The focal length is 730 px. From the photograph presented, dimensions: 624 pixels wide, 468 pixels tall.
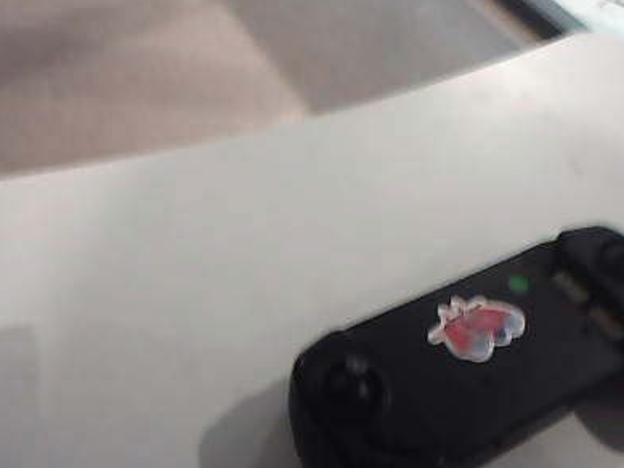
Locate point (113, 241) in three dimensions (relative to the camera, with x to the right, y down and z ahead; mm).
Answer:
(-110, 4, 405)

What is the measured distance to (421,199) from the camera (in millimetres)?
456

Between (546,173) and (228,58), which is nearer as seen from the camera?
(546,173)

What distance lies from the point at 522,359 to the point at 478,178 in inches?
6.22

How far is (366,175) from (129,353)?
189mm

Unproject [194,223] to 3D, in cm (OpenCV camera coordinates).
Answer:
(-6.8, -0.6, 42.1)

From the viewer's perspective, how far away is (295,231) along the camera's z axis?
42.5 centimetres

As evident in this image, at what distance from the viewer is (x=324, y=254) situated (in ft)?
1.365

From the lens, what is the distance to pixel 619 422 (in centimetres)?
36.5

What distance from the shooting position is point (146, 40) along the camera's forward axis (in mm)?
1687

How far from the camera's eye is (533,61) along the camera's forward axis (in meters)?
0.574

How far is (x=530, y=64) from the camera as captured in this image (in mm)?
570

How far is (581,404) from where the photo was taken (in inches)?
14.52

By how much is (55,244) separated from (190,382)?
115 mm

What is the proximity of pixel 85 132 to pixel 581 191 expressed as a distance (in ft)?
3.877

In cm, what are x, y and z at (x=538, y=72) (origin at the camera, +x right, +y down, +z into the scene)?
(17.5, -12.5, 56.4)

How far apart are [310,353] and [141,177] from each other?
17.9 centimetres

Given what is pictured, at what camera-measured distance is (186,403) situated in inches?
13.57

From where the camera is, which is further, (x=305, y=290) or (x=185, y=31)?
(x=185, y=31)

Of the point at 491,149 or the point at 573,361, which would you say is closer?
the point at 573,361

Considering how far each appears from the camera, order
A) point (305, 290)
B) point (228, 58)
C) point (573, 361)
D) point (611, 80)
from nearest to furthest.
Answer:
point (573, 361)
point (305, 290)
point (611, 80)
point (228, 58)

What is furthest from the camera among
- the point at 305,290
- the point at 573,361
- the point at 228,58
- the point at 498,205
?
the point at 228,58

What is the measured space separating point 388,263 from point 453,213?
2.44 inches
